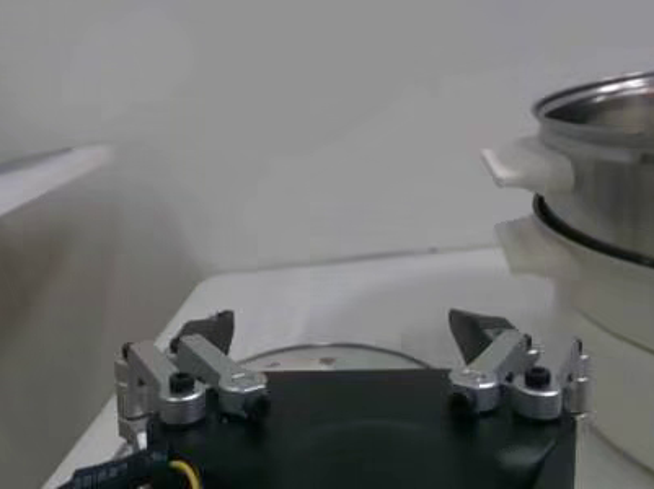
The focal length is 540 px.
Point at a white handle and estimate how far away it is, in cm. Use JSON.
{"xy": [525, 165], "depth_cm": 33.5}
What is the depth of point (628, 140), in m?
0.273
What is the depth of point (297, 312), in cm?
61.4
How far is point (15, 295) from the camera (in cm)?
82.0
